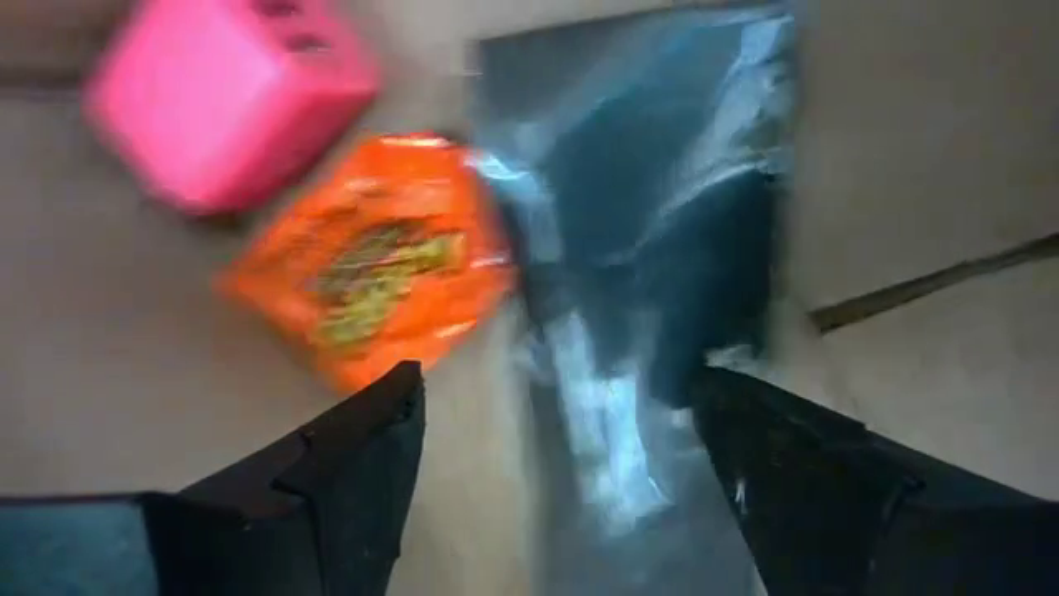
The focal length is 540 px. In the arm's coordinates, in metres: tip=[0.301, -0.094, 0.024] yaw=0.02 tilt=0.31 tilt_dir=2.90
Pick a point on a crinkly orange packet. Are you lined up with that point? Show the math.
Crinkly orange packet: at (373, 257)
Where the gripper would land: (589, 364)
Offset right in the image ≈ -0.057 m
Offset up in the image ≈ 0.020 m
Image right, in the arm's axes = (cos(yaw), sin(yaw)) = (cos(0.02), sin(0.02)) = (1.000, 0.020)
Image up, in the arm's axes = (-sin(yaw), cos(yaw)) = (-0.020, 1.000)
Move = offset right * image right + offset up * image up = -0.057 * (1.000, 0.020) + 0.020 * (-0.020, 1.000) = (-0.057, 0.019) m
Target = tip + move = (0.301, -0.094) + (-0.057, 0.019) = (0.244, -0.075) m
Length of the move = sqrt((-0.057)^2 + 0.019^2) = 0.060 m
Lined up (within 0.02 m)? 0.060 >= 0.02, so no
